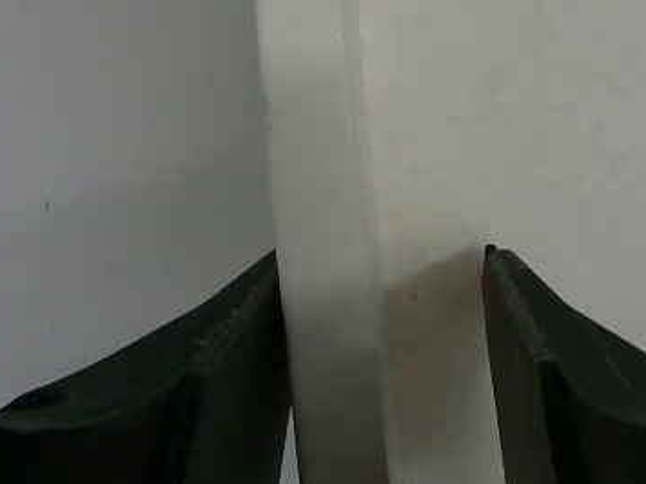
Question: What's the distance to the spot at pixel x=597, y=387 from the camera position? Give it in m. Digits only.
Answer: 0.074

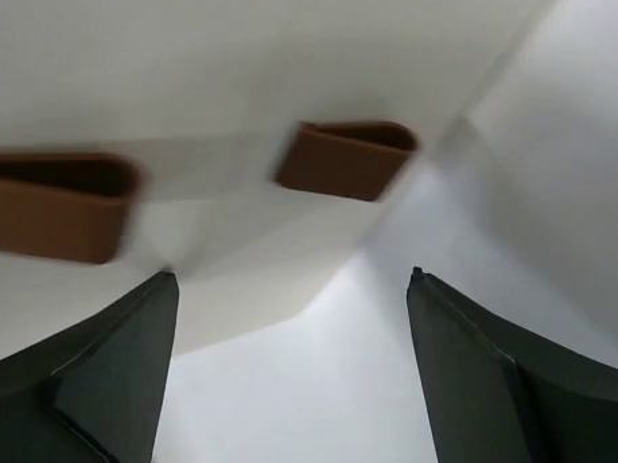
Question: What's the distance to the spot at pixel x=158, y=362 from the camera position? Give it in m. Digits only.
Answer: 0.130

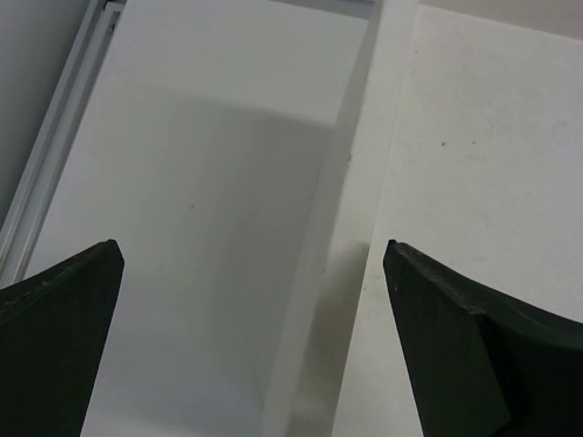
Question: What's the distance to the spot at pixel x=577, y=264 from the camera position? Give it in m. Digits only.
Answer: 0.200

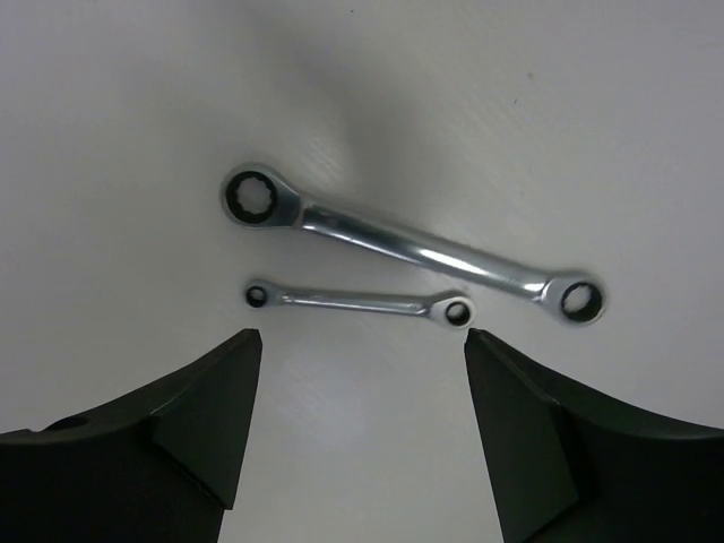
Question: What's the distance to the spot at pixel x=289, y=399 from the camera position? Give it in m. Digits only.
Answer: 0.282

